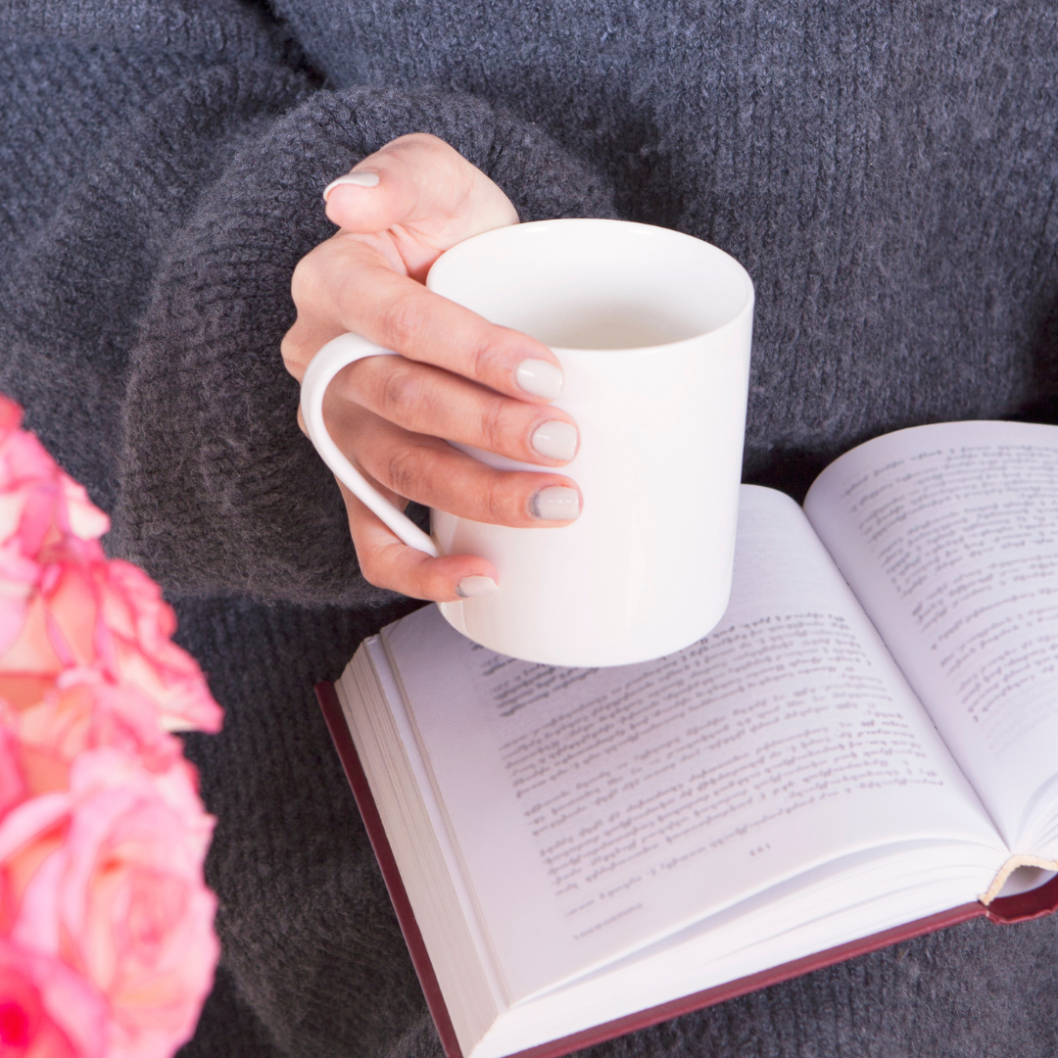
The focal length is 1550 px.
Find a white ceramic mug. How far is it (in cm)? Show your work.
Location: (629, 426)
Endpoints: (594, 664), (606, 220)
Size in the image = √((606 - 594)² + (664 - 220)²) = 444 px
Actual size ≈ 11.2 cm
Depth = focal length × actual size / size in the image = 1550 × 11.2 / 444 = 39.1 cm
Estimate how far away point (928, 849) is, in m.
0.422
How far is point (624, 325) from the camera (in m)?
0.439
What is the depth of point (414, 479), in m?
0.405
